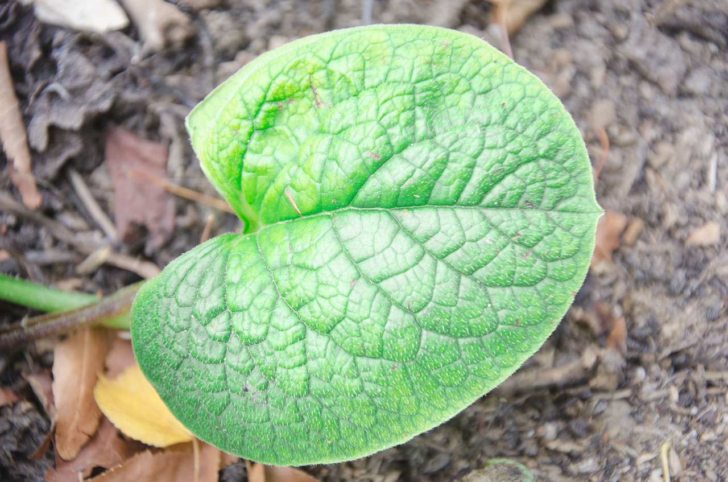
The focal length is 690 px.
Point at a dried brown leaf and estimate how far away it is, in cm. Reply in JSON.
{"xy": [137, 189], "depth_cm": 23.3}
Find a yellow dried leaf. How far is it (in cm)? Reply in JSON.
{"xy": [138, 409], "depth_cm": 20.5}
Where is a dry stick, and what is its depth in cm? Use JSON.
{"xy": [183, 192], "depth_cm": 23.1}
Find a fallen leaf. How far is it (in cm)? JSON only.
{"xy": [77, 388], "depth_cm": 21.1}
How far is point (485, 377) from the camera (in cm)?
15.9
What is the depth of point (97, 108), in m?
0.230
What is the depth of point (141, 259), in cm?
23.0
